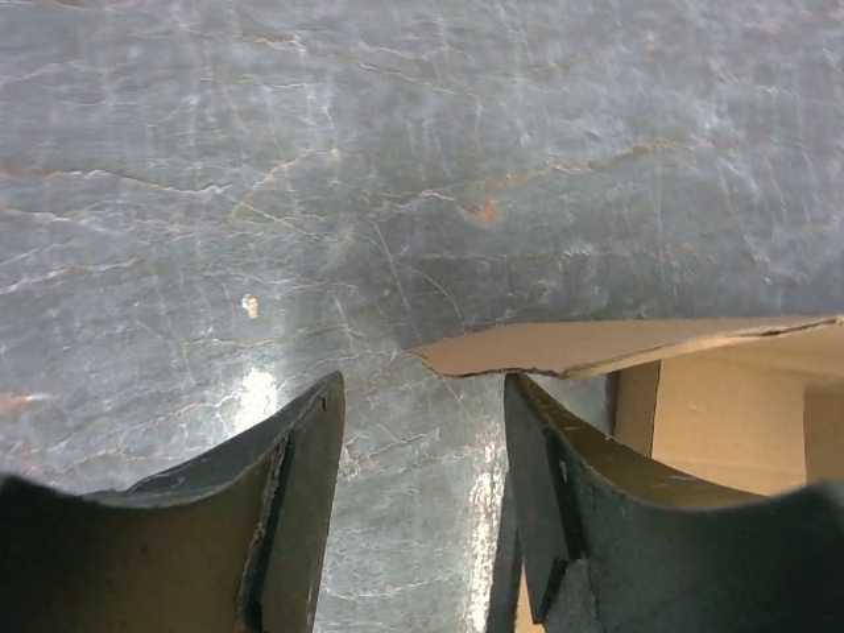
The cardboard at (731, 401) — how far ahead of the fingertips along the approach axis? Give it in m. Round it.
0.07 metres

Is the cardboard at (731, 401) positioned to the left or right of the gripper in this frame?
right

